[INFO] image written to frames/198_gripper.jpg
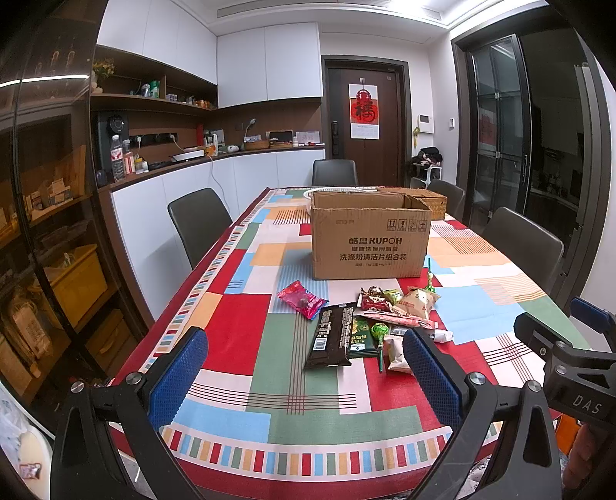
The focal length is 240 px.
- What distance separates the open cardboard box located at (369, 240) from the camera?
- Close to 42.7 cm.
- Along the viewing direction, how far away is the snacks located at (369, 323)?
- Approximately 35.0 cm.
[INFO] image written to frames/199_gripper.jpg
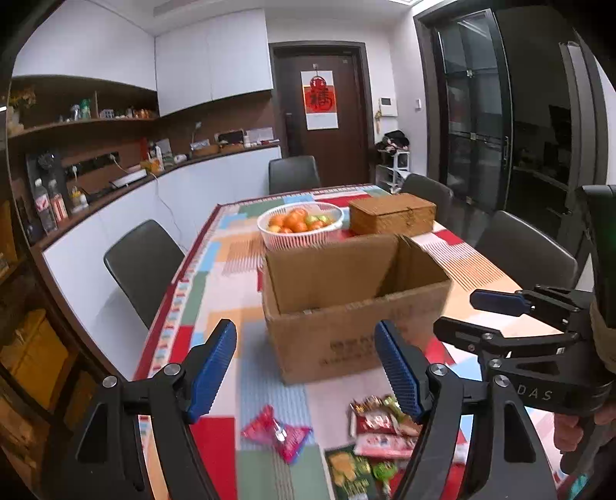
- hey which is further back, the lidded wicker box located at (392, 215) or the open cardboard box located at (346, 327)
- Probably the lidded wicker box.
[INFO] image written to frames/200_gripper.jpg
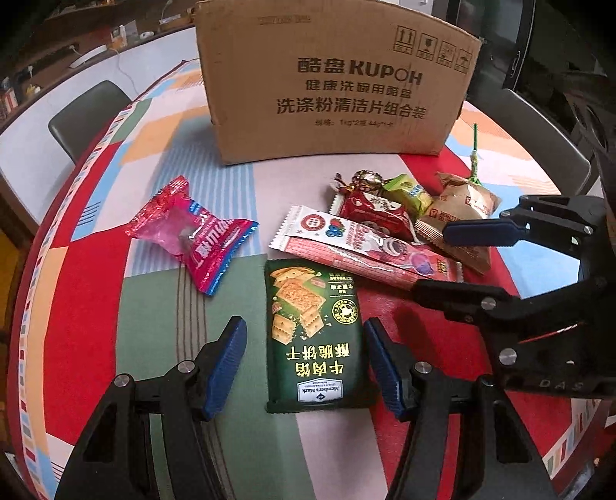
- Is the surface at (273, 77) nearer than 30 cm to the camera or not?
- yes
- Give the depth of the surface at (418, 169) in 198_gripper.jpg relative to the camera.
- Roughly 220.5 cm.
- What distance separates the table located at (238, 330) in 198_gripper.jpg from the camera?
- Estimated at 35.9 cm.
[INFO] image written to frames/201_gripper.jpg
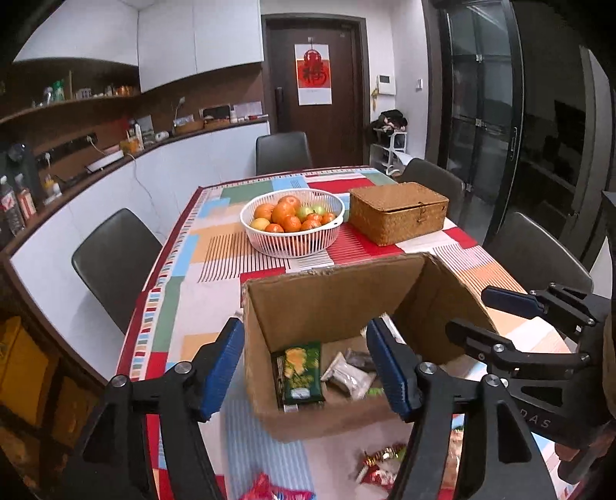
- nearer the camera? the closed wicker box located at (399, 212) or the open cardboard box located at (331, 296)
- The open cardboard box is nearer.
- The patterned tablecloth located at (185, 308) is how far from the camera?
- Roughly 41.7 cm.
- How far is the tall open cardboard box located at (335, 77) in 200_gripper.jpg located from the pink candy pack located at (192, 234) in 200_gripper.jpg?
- 14.8 cm or so.
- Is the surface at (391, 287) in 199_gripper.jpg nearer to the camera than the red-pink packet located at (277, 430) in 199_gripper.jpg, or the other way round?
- The red-pink packet located at (277, 430) in 199_gripper.jpg.
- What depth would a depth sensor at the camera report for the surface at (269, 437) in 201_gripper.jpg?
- Depth: 23.5 cm.
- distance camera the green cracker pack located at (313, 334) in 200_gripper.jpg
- It's 11.5 cm away.
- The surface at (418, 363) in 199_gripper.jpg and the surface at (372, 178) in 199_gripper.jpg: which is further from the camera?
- Probably the surface at (372, 178) in 199_gripper.jpg.
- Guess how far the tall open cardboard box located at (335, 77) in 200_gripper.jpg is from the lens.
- Its depth is about 13.4 cm.
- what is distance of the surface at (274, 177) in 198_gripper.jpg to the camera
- About 215.8 cm from the camera.
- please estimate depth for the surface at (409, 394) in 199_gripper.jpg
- Around 6.9 cm.
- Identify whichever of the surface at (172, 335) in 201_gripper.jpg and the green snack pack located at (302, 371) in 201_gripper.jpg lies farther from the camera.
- I'd go with the surface at (172, 335) in 201_gripper.jpg.
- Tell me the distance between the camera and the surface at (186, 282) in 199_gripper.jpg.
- Roughly 56.0 cm from the viewpoint.
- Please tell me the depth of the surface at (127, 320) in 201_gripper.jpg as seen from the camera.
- Estimated at 58.2 cm.
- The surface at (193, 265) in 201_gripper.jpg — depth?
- Close to 52.5 cm.
